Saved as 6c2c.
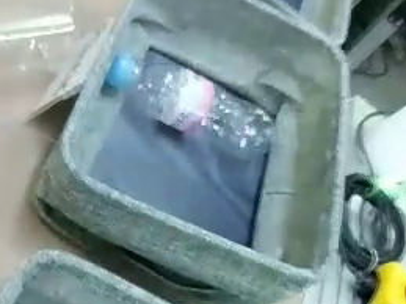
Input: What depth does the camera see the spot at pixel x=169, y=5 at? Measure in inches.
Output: 23.2 in.
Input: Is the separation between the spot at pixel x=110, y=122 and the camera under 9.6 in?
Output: Nope.
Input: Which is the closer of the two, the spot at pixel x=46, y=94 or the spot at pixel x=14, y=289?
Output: The spot at pixel x=14, y=289.
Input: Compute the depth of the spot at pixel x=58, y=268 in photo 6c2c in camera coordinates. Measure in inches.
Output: 13.4 in.
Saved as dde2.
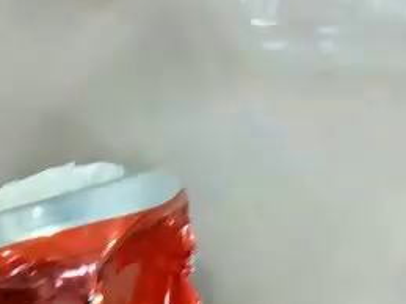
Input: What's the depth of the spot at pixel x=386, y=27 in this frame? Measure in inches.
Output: 6.2 in.
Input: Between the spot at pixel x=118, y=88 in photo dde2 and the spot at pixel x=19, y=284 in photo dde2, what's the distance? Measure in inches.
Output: 2.4 in.
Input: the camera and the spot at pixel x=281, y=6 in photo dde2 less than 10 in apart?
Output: Yep.
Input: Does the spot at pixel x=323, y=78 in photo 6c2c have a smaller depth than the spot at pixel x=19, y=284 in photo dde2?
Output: Nope.
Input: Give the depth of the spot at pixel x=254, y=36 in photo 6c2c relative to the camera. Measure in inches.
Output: 23.8 in.
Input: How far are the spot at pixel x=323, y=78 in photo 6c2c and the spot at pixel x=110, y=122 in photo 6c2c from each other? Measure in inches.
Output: 9.2 in.
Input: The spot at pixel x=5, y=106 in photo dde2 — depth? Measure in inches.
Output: 5.4 in.
